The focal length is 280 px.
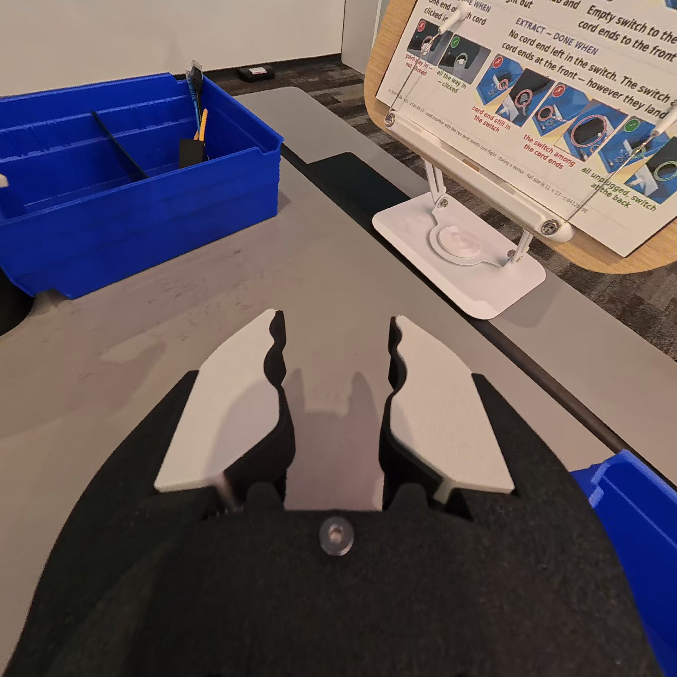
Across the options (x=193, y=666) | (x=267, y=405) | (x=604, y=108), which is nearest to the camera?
(x=193, y=666)

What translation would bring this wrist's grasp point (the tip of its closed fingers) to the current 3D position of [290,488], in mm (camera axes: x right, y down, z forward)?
(-40, 136, 95)

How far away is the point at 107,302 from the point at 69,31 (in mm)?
2662

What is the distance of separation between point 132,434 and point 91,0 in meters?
2.95

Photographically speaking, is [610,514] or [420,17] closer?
[610,514]

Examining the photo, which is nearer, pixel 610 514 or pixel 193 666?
pixel 193 666

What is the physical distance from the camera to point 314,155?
1.643 ft

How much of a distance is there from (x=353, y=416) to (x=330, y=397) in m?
0.03

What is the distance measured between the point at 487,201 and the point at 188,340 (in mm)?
321

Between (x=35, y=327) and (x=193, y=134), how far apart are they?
34.3cm

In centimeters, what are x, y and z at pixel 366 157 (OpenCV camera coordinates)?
(5.1, -33.1, 51.8)

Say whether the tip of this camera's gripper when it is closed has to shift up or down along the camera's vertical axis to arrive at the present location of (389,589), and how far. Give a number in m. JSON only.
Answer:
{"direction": "down", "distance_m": 0.048}

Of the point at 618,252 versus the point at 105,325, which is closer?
the point at 618,252

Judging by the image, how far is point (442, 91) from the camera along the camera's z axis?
0.26 metres

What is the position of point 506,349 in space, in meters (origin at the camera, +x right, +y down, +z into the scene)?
(0.198, 0.013, 0.334)

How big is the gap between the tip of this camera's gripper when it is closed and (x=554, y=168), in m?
0.23

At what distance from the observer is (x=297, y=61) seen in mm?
2667

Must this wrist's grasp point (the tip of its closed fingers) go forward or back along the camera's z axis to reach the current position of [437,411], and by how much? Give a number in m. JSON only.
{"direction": "back", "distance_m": 0.065}

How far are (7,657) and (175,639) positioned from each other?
0.28m

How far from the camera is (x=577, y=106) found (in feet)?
0.69

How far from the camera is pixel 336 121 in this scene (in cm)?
57.2

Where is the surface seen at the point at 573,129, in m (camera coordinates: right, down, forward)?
(0.177, -0.157, 0.213)

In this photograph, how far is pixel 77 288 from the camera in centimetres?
29.9

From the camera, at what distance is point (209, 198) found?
317 millimetres

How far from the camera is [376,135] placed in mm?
2088

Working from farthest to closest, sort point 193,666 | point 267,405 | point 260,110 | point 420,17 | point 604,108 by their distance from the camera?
point 260,110 > point 420,17 > point 604,108 > point 267,405 > point 193,666

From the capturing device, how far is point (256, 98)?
58.4cm
